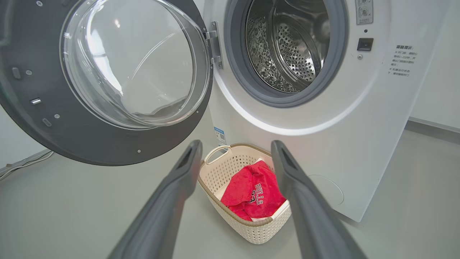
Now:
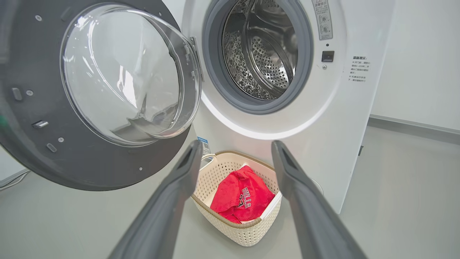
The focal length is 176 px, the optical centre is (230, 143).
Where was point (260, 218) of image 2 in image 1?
[271, 217]
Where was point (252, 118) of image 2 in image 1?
[272, 111]
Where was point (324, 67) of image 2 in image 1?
[359, 57]
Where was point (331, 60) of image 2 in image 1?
[369, 49]
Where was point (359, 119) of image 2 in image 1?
[396, 119]
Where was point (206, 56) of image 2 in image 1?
[227, 42]
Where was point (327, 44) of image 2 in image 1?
[365, 30]
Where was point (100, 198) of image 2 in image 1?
[118, 180]
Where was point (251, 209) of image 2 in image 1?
[262, 207]
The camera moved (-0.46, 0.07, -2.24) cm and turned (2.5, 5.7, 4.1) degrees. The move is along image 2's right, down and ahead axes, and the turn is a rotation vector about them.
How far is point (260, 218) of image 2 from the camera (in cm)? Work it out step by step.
Same point in image 1: (271, 217)
Lens distortion: small
With the camera's turn undone = (271, 217) rotated by (-2.5, -5.7, -4.1) degrees = (259, 222)
Parallax in y = 222 - 218 = 4 px, too small to triangulate
Depth by eye: about 40.5 cm
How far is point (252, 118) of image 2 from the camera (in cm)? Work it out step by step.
Same point in image 1: (272, 111)
Lens distortion: small
With the camera's turn undone = (272, 111) rotated by (-2.5, -5.7, -4.1) degrees = (252, 117)
Parallax in y = 117 - 118 = -1 px, too small to triangulate
Depth by eye: about 53.2 cm
